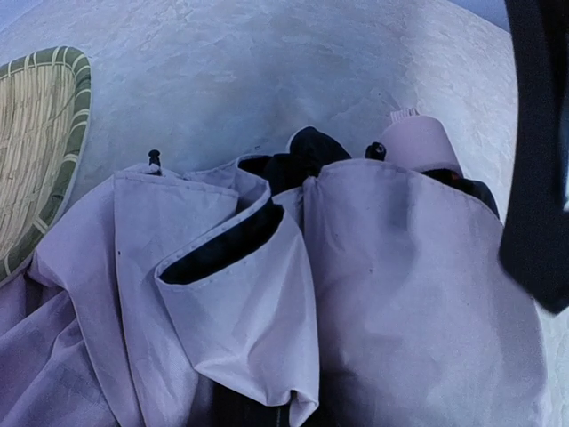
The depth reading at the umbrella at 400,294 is 0.072 metres.
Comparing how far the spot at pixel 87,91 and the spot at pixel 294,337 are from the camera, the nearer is the spot at pixel 294,337.
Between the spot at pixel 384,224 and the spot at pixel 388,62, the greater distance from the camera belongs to the spot at pixel 388,62.
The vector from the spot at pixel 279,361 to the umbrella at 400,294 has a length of 0.034 metres.
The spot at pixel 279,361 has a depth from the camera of 0.069 metres.
